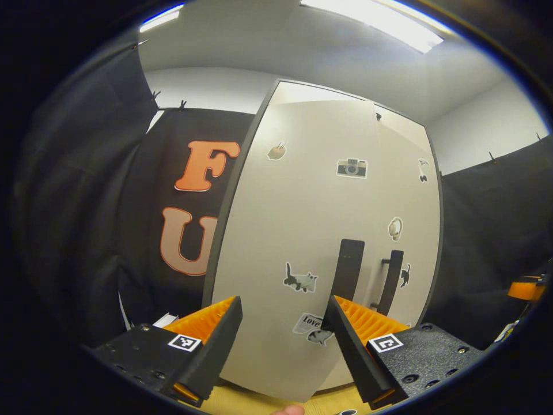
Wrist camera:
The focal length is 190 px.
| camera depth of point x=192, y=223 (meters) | 0.758 |
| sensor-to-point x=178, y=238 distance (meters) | 0.736 |
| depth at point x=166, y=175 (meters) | 0.761 |
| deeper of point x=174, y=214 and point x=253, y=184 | point x=174, y=214 |
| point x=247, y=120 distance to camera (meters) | 0.884 |
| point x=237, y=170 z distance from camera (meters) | 0.363 |
